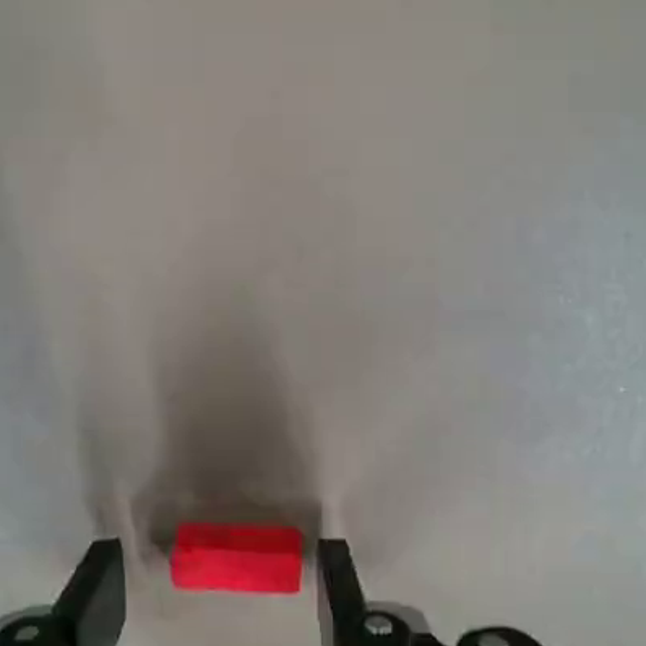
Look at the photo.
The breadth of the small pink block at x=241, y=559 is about 1.5 centimeters.
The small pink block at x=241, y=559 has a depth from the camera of 15.1 centimeters.
